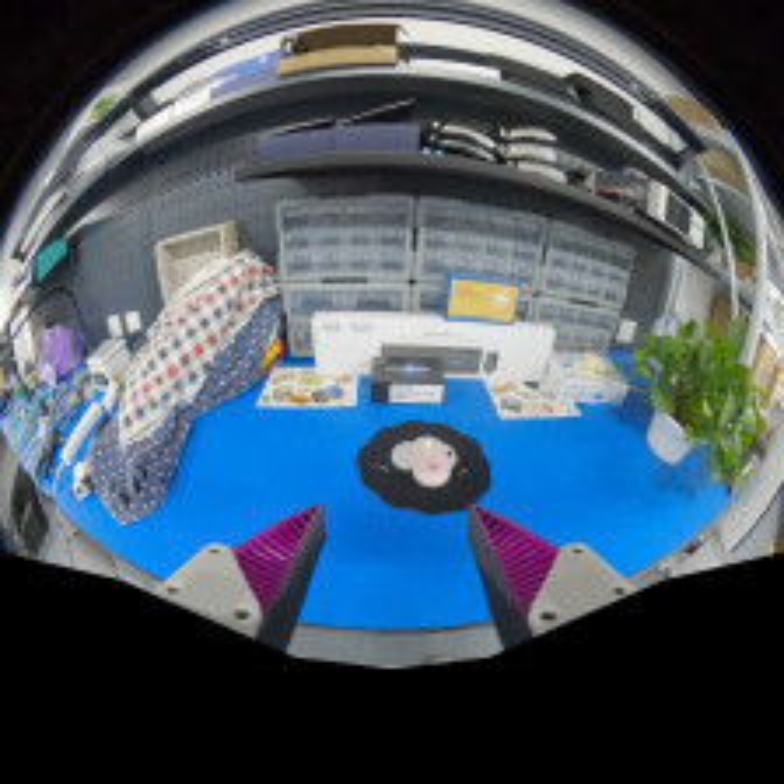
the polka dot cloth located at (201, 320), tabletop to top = 0.253 meters
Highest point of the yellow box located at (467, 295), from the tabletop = 0.230 meters
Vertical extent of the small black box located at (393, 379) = 0.054 meters
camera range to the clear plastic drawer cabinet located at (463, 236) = 0.566 meters
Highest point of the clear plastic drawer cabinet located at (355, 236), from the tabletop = 0.374 meters
